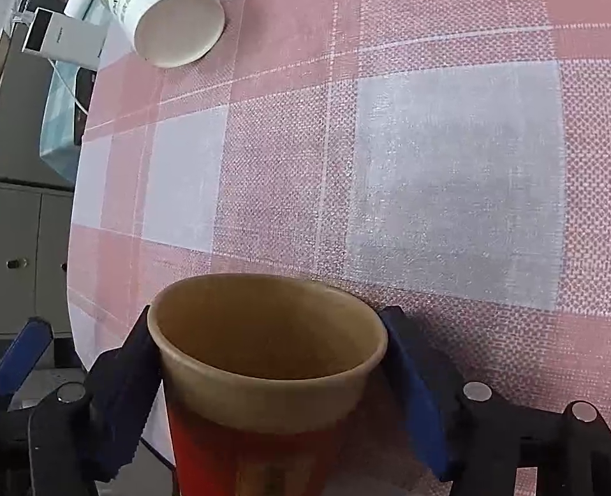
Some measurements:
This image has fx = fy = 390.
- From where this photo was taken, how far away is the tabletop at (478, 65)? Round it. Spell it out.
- eleven centimetres
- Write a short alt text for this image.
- Robot gripper holding a paper cup at a table with a checked tablecloth.
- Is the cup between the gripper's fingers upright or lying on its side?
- It is upright, with its open rim facing up.
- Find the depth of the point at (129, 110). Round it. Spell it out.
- twenty-six centimetres
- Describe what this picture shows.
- A gripper with dark blue and black fingers holds a red paper cup with a tan rim over a table covered in a pink and white checked cloth, with a white cup near the far edge.
